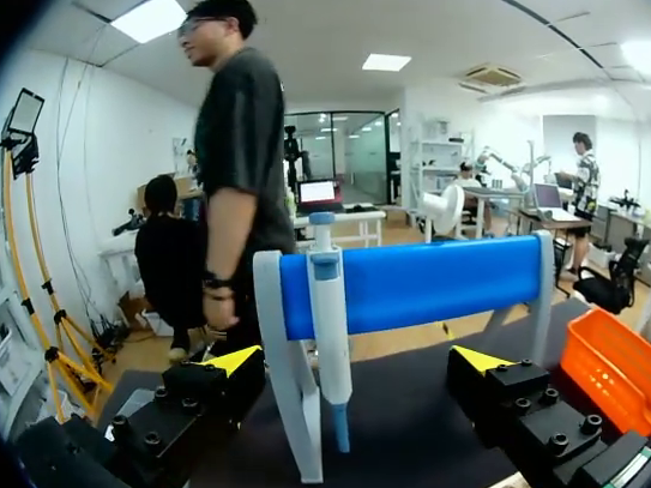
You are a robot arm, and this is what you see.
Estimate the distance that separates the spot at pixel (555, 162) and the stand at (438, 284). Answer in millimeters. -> 6213 millimeters
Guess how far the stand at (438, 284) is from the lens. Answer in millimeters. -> 197 millimeters
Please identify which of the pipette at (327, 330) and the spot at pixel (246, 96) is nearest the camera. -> The pipette at (327, 330)
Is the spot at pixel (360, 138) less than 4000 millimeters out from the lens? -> No
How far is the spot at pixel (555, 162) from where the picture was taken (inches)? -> 142.6 inches
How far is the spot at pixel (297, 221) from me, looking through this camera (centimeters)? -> 165.3 centimeters
